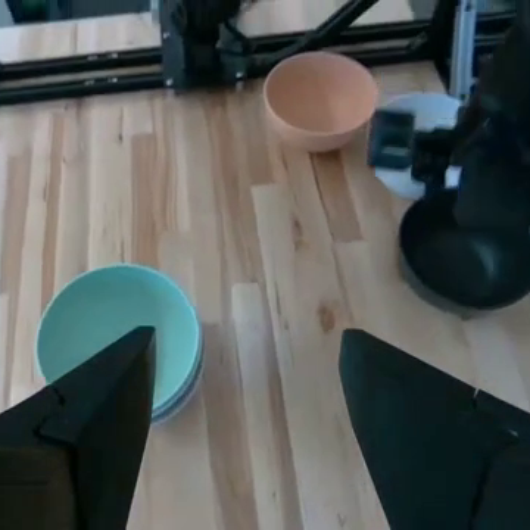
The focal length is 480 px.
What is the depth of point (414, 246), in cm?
56.6
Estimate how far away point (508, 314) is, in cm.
55.4
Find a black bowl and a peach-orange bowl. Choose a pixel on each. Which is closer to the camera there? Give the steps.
Black bowl: at (470, 270), depth ≈ 55.7 cm
Peach-orange bowl: at (320, 87), depth ≈ 67.5 cm
Compare the depths: 55.7 < 67.5
Closer: black bowl
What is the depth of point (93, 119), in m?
0.72
